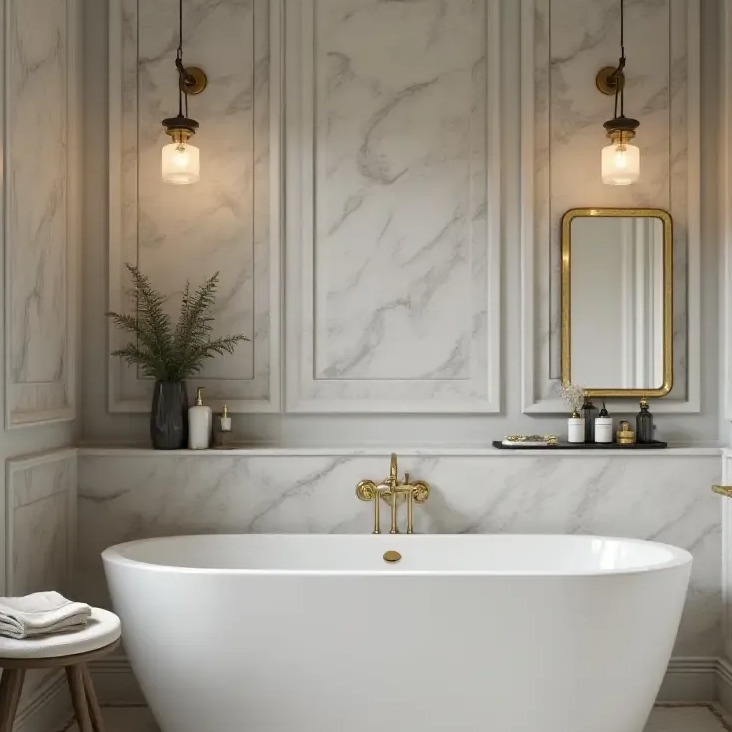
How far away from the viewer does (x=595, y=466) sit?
3755 mm

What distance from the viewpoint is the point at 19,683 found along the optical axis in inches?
102

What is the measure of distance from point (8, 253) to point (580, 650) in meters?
2.06

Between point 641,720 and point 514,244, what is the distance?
5.84ft

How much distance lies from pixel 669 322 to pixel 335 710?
194 cm

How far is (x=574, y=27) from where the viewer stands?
156 inches

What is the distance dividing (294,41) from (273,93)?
211 millimetres

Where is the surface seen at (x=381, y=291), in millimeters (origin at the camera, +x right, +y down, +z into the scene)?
(60, -282, 3967)

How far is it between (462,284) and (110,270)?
1337 mm

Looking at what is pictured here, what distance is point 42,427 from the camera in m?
3.52

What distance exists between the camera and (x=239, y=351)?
398cm

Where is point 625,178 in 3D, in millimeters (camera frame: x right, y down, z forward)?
(906, -654, 3632)

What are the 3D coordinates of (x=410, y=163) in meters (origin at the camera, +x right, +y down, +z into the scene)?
(0.17, -0.76, 3.96)

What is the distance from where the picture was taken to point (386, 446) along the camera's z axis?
3901 millimetres

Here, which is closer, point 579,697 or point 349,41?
point 579,697

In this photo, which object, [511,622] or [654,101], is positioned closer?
[511,622]

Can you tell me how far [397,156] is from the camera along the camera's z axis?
397 cm

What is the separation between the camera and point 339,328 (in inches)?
156

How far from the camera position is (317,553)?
368 cm

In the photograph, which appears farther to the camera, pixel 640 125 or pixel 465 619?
pixel 640 125

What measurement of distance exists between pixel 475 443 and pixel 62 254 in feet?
5.43
